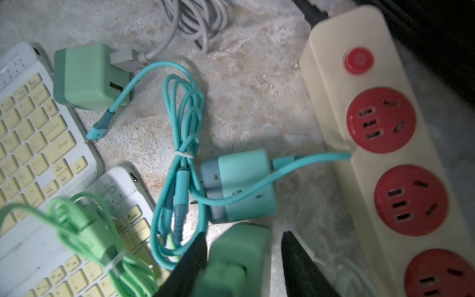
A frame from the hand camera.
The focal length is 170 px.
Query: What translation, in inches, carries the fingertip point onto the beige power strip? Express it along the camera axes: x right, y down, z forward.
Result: (2.7, -4.5, 0.3)
